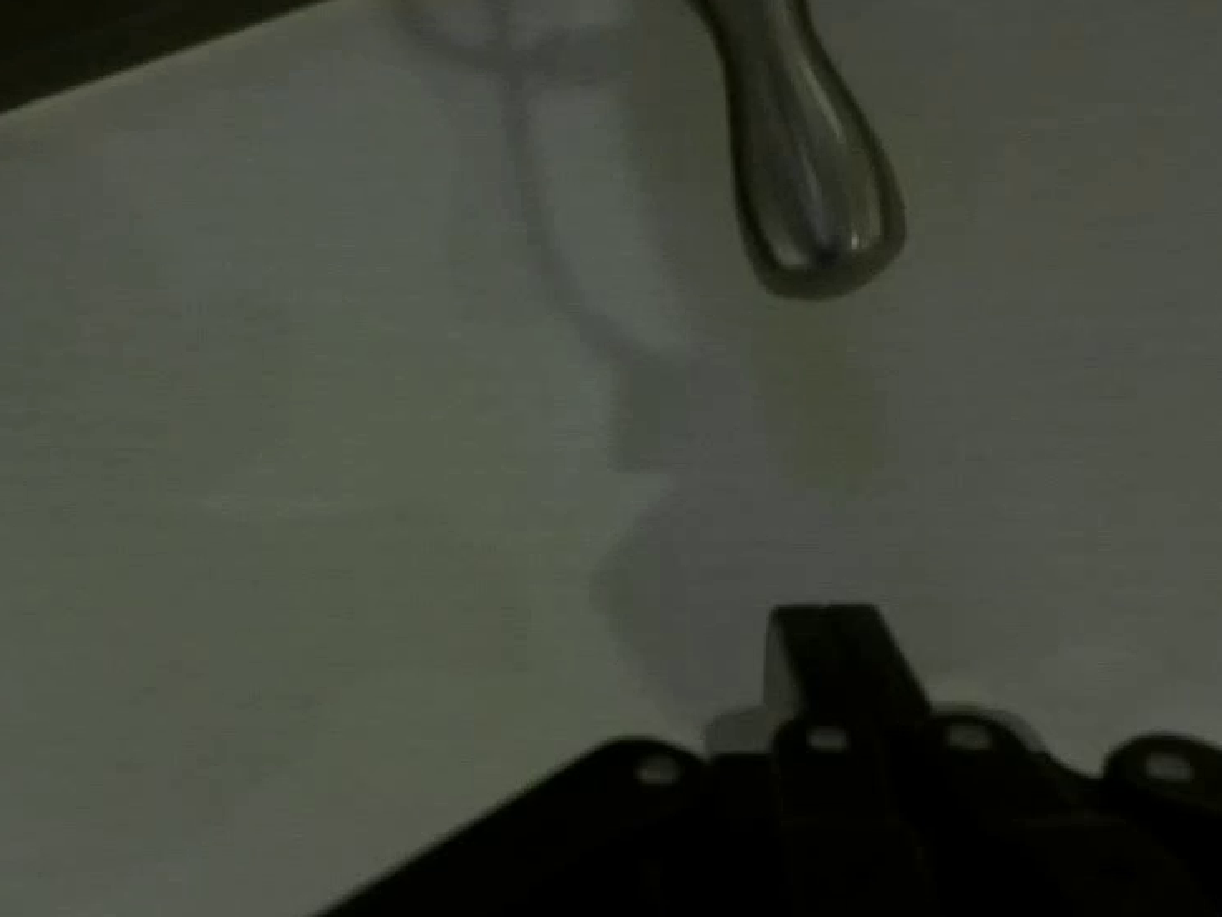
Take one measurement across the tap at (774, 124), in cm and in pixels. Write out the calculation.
True span ≈ 2.1 cm
Edge pixels: (731, 138), (853, 100)
Span in the image = sqrt((853 - 731)^2 + (138 - 100)^2) = 128 px
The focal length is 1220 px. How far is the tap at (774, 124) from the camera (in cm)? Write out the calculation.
Depth = focal length * true span / span in the image = 1220 * 2.1 / 128 = 20.0 cm
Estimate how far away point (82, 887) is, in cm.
37.8
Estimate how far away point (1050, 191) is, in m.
0.326
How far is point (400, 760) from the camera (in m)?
0.364
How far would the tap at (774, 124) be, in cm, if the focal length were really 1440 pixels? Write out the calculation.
Depth = focal length * true span / span in the image = 1440 * 2.1 / 128 = 23.6 cm
